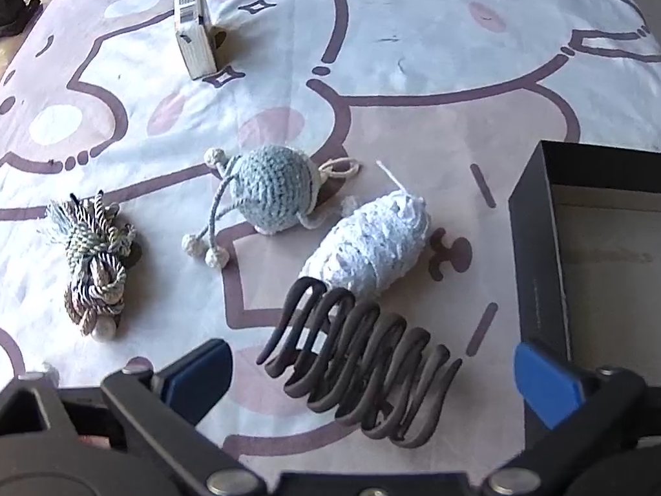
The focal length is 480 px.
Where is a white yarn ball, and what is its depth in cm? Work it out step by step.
Position in the image: (380, 242)
Edges: (340, 220), (407, 272)
Size in the image = sqrt((407 - 340)**2 + (272 - 220)**2) = 85 px
True size ~ 4.8 cm
Distance = focal length * true size / size in the image = 480 * 4.8 / 85 = 27.1 cm
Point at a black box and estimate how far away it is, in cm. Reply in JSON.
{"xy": [656, 266], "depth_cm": 30.5}
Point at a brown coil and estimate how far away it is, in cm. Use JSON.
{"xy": [373, 368], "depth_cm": 23.5}
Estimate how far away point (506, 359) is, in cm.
27.6
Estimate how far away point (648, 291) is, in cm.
29.6
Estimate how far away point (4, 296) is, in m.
0.282
